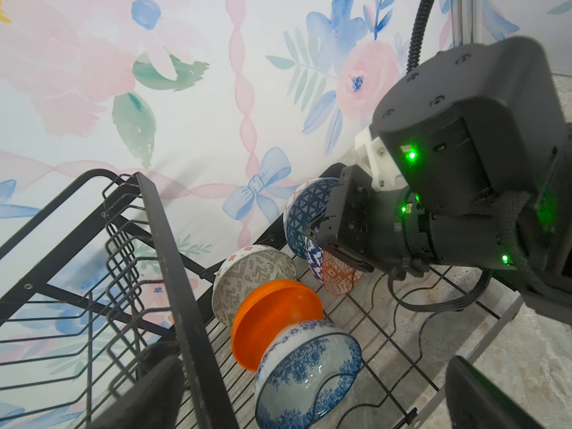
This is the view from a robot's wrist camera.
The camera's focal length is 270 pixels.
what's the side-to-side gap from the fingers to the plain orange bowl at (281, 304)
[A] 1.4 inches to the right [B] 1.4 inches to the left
B
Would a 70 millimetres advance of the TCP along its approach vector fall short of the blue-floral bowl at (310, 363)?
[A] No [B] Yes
B
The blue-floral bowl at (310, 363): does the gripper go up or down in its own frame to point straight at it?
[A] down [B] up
A
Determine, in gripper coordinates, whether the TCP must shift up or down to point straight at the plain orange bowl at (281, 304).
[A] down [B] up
A
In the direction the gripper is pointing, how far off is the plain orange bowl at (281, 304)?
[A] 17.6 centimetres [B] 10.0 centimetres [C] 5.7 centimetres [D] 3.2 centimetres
A
